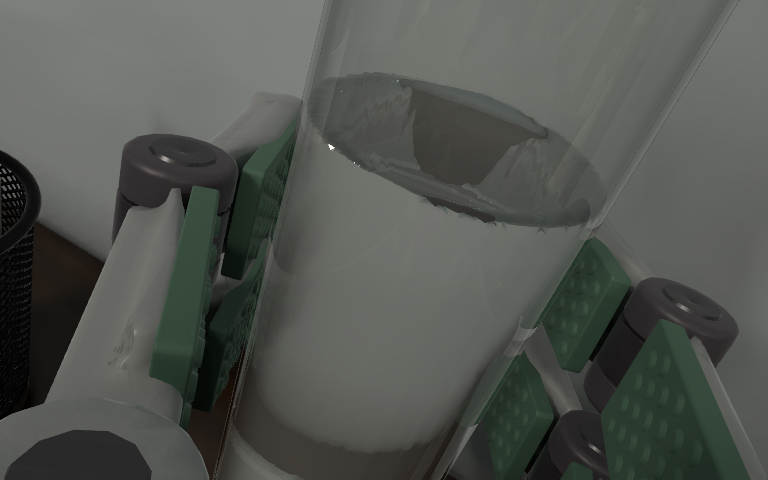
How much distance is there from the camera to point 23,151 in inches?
12.79

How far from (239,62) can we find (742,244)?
7.73 inches

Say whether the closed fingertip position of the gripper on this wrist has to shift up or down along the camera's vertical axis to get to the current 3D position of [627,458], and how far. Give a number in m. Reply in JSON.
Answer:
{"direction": "down", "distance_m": 0.023}

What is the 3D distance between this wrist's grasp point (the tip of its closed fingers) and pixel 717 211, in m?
0.12

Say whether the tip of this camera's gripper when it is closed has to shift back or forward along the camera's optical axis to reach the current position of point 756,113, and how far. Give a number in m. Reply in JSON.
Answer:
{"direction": "forward", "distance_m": 0.046}

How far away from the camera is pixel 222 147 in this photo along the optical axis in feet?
0.31

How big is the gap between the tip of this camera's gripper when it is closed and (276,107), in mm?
42

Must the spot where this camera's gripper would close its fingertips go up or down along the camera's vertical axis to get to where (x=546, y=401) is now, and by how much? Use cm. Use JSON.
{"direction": "down", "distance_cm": 2.4}

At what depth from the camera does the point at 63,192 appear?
325 mm

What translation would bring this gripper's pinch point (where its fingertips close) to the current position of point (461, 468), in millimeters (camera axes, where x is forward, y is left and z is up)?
(157, -34, -104)

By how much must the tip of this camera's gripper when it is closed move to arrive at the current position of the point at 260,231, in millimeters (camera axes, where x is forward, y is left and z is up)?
(-31, 23, 8)

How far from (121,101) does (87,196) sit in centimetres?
6.7

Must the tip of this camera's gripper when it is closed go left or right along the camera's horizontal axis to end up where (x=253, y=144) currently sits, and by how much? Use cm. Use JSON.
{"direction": "left", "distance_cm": 2.4}

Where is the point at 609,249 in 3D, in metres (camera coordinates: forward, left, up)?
(0.106, -0.040, -0.002)

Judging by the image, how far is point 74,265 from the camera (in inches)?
12.65

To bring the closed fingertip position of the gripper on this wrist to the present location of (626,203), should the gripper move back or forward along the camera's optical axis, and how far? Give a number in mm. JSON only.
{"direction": "forward", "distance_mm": 72}

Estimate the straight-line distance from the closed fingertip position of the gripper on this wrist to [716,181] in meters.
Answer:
0.12

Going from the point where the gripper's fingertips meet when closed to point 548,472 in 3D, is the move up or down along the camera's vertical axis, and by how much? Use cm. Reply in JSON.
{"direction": "down", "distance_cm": 3.5}

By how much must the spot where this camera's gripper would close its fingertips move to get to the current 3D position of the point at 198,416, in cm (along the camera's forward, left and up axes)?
(14.1, 8.7, -7.4)

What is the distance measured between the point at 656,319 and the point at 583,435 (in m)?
0.03
